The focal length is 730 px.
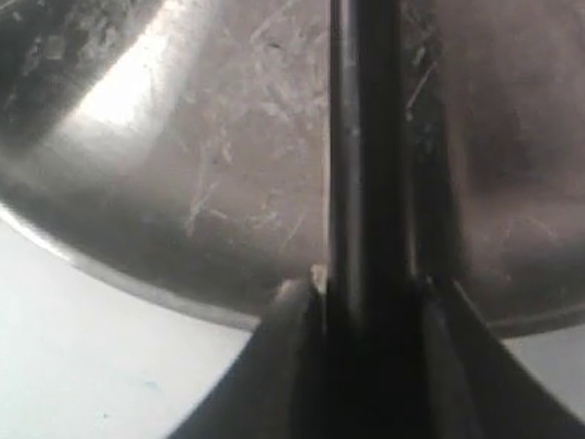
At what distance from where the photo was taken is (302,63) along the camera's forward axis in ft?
0.495

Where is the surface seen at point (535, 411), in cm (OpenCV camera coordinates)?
(2.6, 2.0, 7.7)

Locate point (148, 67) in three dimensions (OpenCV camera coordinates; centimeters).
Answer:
(-3.1, -3.3, 16.0)

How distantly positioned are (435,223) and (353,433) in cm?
5.2

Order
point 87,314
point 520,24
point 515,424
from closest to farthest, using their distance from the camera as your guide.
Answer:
point 515,424
point 520,24
point 87,314

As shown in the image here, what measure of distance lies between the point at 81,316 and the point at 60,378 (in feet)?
0.053

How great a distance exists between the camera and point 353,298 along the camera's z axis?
0.373 feet

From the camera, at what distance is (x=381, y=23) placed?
0.121 m

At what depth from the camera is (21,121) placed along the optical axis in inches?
6.54

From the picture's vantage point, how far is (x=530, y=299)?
142 mm

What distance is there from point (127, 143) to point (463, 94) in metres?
0.073

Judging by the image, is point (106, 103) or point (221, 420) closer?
point (221, 420)

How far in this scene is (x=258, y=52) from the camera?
15.3cm

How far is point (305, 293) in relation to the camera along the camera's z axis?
0.113m

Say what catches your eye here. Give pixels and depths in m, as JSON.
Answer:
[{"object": "knife", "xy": [365, 155], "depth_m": 0.117}]

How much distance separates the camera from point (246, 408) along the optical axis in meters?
0.083

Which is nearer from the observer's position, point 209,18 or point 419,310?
point 419,310

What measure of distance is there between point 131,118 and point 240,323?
0.050 meters
